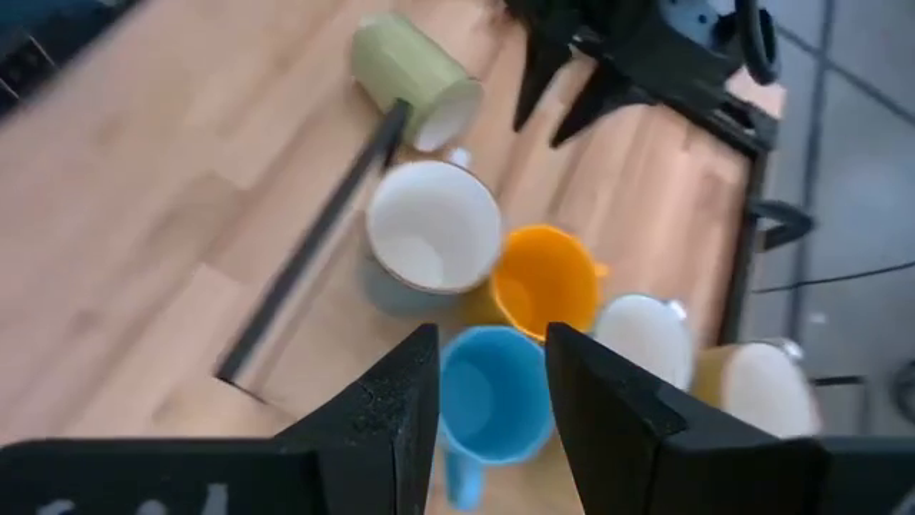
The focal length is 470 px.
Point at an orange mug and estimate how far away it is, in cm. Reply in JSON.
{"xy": [541, 288], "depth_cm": 41.3}
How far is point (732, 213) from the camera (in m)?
0.630
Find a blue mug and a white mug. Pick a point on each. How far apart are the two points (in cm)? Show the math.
Blue mug: at (496, 414), depth ≈ 37.7 cm
White mug: at (639, 328), depth ≈ 34.7 cm
Gap in the image plane ≈ 12.8 cm
Depth gap = 37.7 − 34.7 = 3.0 cm
Distance = √(gap in the image plane² + depth gap²) = √(12.8² + 3.0²) = 13.1 cm
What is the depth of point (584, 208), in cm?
55.5
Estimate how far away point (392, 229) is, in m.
0.296
